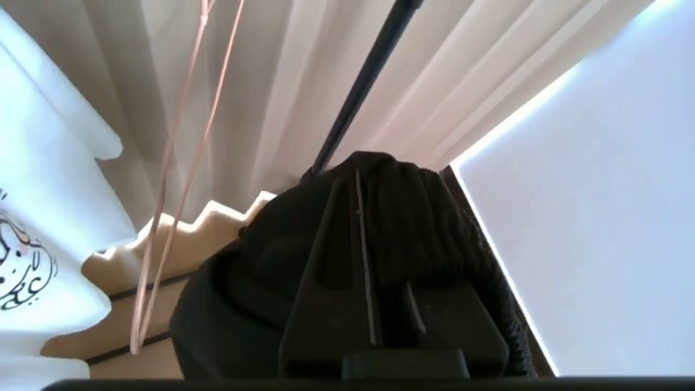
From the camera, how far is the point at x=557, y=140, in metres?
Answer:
It's 1.257 metres away.
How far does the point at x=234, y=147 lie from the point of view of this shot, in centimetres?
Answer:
Maybe 91.6 centimetres.
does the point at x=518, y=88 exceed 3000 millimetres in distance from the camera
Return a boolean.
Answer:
false
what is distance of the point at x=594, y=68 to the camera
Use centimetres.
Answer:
112.0 centimetres, roughly.
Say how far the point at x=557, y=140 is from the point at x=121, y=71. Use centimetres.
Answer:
roughly 131.3 centimetres
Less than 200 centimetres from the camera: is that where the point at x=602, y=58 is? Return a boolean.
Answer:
true
